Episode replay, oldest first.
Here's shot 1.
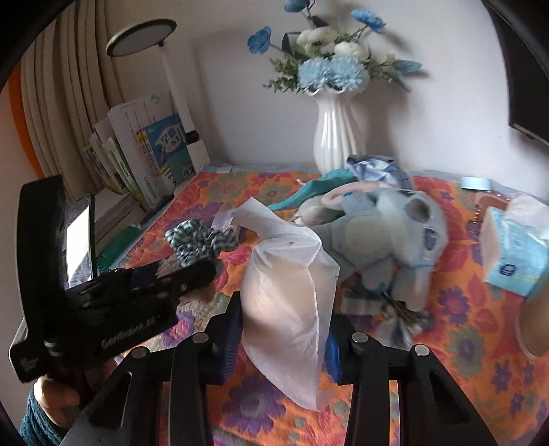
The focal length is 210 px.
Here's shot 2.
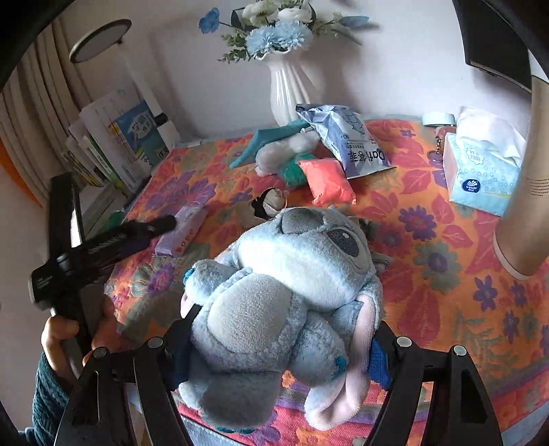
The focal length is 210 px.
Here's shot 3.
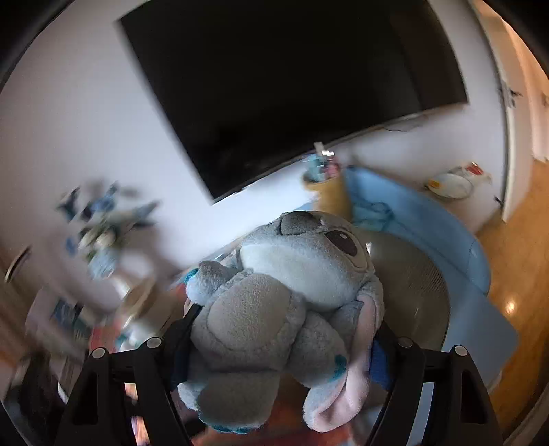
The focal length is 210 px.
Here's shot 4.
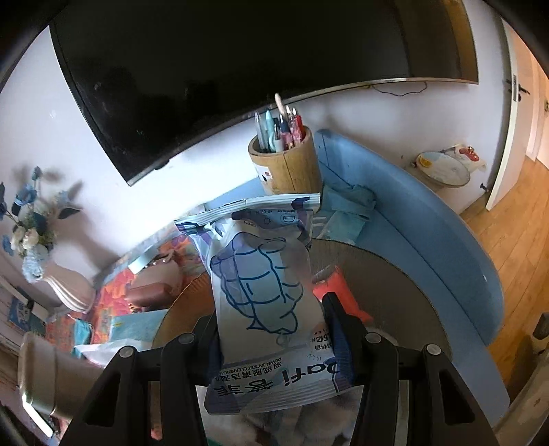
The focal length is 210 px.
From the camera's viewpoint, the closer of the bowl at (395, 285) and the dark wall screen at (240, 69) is the bowl.
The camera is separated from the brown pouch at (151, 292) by 270 millimeters.
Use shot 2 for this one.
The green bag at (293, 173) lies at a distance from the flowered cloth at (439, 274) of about 187 millimeters.
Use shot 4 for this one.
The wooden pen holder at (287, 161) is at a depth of 256 millimeters.
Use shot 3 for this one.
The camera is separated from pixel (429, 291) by 206 millimeters.
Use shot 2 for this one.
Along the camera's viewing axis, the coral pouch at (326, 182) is 203 millimeters out.
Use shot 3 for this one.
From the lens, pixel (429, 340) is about 167 millimeters away.
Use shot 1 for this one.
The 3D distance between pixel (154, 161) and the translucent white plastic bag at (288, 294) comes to 538 millimeters.
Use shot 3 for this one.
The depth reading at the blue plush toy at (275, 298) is 88 millimeters.
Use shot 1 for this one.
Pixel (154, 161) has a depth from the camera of 455 millimeters.
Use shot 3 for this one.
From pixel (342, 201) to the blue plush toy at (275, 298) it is 376 millimeters.
